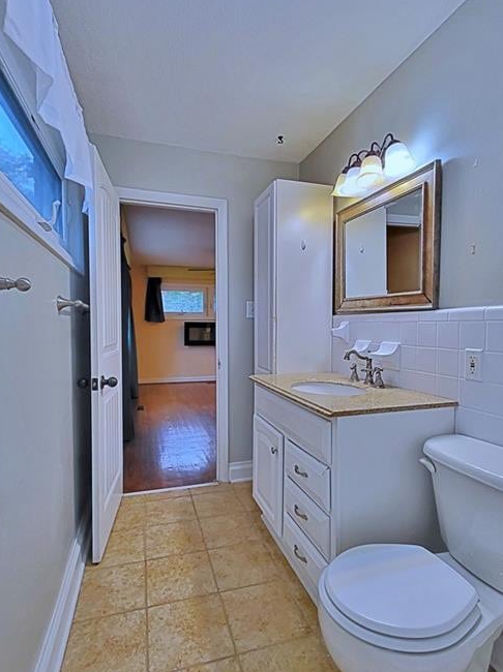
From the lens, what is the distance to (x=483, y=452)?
1.21 m

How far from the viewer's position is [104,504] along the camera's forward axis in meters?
1.88

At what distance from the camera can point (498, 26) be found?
4.25 ft

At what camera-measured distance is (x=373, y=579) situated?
1051mm

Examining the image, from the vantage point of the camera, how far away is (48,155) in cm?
152

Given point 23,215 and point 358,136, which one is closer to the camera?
point 23,215

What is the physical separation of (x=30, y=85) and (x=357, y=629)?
74.9 inches

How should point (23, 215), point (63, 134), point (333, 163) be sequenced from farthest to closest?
point (333, 163) > point (63, 134) > point (23, 215)

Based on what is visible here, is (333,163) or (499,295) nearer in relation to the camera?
(499,295)

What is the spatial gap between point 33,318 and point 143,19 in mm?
1286

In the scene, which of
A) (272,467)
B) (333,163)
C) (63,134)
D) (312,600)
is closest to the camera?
(63,134)

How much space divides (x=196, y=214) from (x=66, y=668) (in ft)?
11.4

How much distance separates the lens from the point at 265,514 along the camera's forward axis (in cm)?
199

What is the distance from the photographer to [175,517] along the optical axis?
7.24 ft

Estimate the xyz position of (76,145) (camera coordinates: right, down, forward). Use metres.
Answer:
(-0.65, -0.70, 1.37)

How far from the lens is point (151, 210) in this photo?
374 centimetres

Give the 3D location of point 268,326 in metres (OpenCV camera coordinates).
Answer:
(0.11, -0.06, 2.41)

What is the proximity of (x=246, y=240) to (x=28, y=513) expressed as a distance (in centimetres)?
216

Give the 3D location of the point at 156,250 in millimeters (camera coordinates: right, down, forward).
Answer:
(-1461, -1317, 5734)

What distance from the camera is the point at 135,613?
58.0 inches

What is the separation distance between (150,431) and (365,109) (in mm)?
3495

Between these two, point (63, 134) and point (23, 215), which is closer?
point (23, 215)

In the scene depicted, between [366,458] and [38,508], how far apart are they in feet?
3.61
